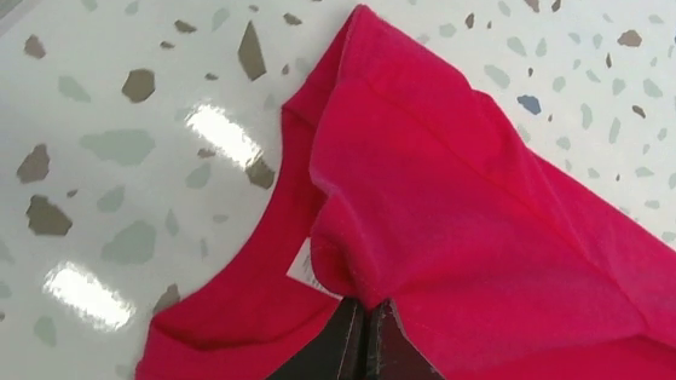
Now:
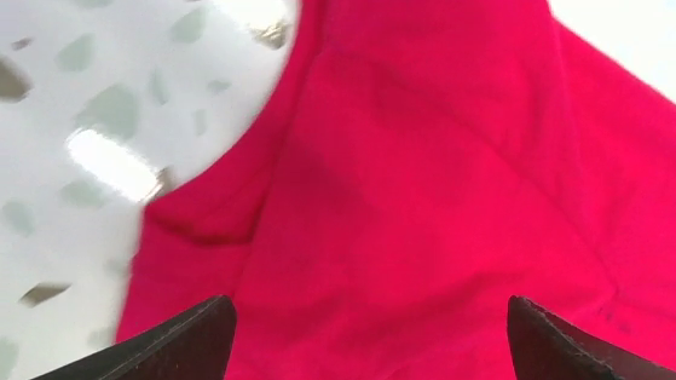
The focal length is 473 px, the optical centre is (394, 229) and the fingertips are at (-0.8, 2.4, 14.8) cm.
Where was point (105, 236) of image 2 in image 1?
[117, 344]
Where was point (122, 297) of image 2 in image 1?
out of view
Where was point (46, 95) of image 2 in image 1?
[84, 230]
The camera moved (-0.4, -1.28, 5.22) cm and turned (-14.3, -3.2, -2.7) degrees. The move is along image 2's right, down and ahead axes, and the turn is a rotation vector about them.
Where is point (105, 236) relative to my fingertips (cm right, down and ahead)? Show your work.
Same point in image 1: (117, 344)
Lens distortion: small
Without the rotation = (117, 344) rotated by (14.3, 3.2, 2.7) degrees = (156, 210)
Disparity in x = 156 - 105 = 51 px
Pixels from centre = 156 - 394 = -238 px
Depth = (focal length · move right - pixels from centre · move ahead) / disparity = (473 · (-0.4) - (-238) · 5.22) / 51 = (-189.2 - (-1242.36)) / 51 = 1053.16 / 51 = 20.7 cm
Right of the camera = (x - centre x) · depth / focal length = (105 - 394) · 20.7 / 473 = -12.6 cm
Down from the camera = (y - centre y) · depth / focal length = (236 - 229) · 20.7 / 473 = 0.3 cm
From the fingertips = (right, down, depth) - fingertips = (-12.6, 0.3, 20.7) - (-0.8, 2.4, 14.8) = (-11.8, -2.1, 5.9) cm
Between the fingers? no
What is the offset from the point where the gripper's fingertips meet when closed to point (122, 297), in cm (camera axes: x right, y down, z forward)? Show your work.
Same point in image 1: out of view, so can't triangulate
Depth by eye ≈ 21.7 cm
Right of the camera = (x - centre x) · depth / focal length = (122 - 394) · 21.7 / 473 = -12.5 cm
Down from the camera = (y - centre y) · depth / focal length = (297 - 229) · 21.7 / 473 = 3.1 cm
From the fingertips = (right, down, depth) - fingertips = (-12.5, 3.1, 21.7) - (-0.8, 2.4, 14.8) = (-11.7, 0.7, 6.9) cm
Between the fingers? no
